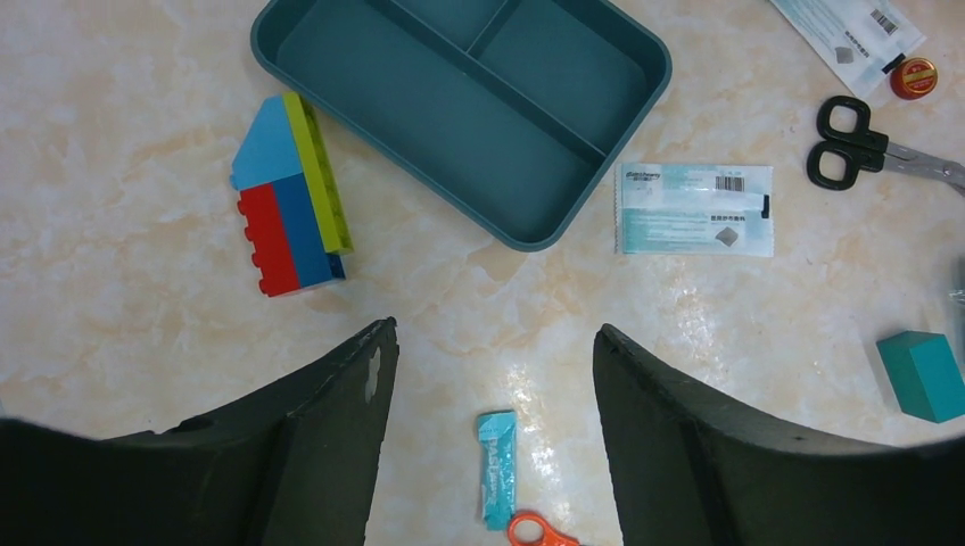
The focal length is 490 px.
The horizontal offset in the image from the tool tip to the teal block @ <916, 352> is 26 cm right.
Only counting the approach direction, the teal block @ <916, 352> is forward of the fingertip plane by 7 cm.
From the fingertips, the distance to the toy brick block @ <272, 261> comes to 18 cm.
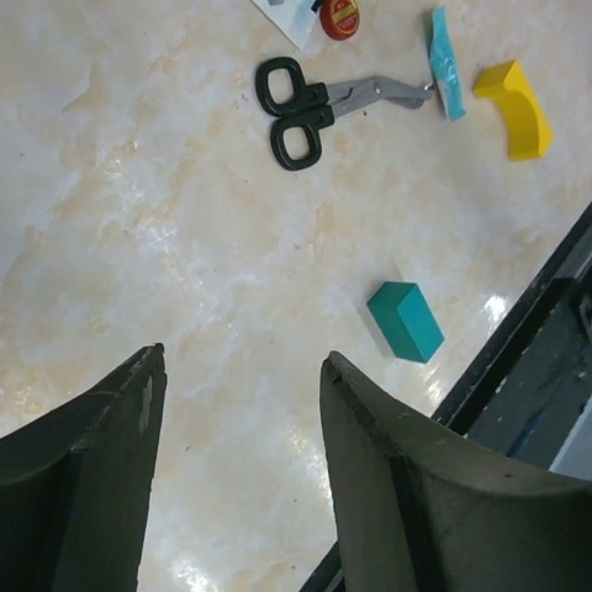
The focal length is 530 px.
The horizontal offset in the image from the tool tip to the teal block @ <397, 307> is 10 cm right.
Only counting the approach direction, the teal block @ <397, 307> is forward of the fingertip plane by 13 cm.
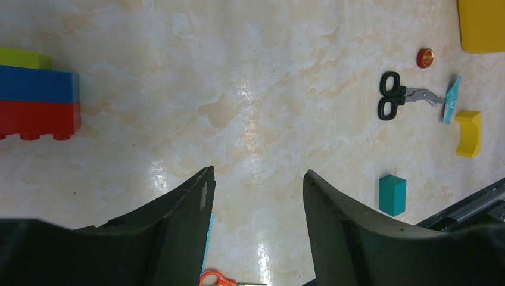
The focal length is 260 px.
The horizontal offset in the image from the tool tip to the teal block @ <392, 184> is 18 cm right.
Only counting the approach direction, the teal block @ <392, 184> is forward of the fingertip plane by 10 cm.
